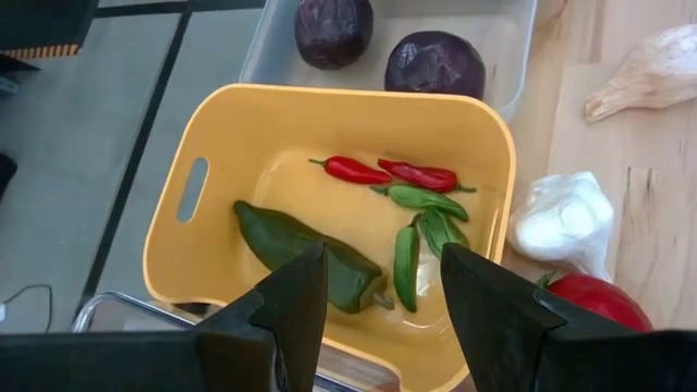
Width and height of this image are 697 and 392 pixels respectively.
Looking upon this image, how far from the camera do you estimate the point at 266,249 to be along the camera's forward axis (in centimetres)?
25.0

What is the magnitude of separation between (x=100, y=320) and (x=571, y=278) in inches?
10.15

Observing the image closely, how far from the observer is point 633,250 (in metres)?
0.203

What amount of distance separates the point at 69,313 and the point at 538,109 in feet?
6.262

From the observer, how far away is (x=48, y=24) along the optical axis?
2107 mm

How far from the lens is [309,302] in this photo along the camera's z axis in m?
0.080

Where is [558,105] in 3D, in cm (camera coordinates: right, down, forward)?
(14.0, -6.4, 23.8)

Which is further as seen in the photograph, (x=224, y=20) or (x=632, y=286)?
(x=224, y=20)

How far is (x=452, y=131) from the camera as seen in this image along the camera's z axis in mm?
202

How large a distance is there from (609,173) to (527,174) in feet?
0.152

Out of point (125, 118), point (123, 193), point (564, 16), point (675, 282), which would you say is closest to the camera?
point (675, 282)

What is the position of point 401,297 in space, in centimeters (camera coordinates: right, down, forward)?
(3.2, 6.5, 23.2)

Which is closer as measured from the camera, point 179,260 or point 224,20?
point 179,260

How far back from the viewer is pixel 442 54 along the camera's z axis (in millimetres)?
217

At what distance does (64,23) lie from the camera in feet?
6.752

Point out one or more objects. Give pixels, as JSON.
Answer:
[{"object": "dark green pepper", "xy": [296, 249]}]

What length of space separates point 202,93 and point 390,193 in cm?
154.0

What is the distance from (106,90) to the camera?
178.5 centimetres
